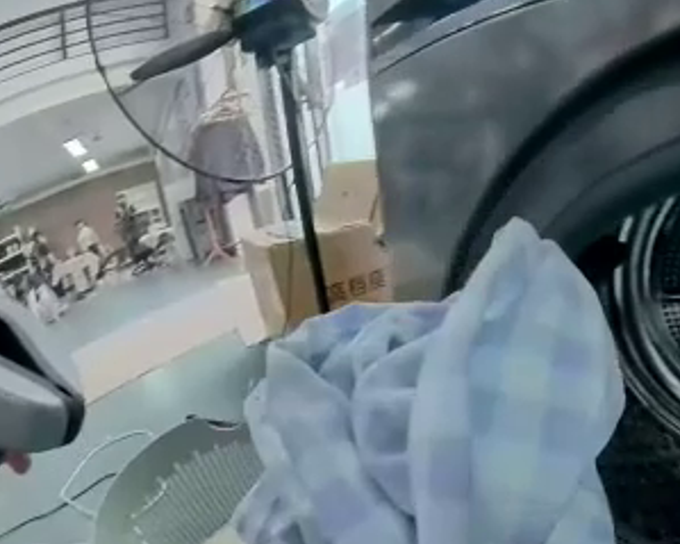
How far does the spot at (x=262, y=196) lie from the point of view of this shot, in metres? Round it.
3.7 m.
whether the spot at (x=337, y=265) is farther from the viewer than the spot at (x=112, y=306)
No.
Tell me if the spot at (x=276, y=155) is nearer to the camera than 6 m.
Yes.
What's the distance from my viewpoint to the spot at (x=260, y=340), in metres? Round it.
1.6 m.
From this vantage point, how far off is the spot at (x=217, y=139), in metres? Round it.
3.1 m.
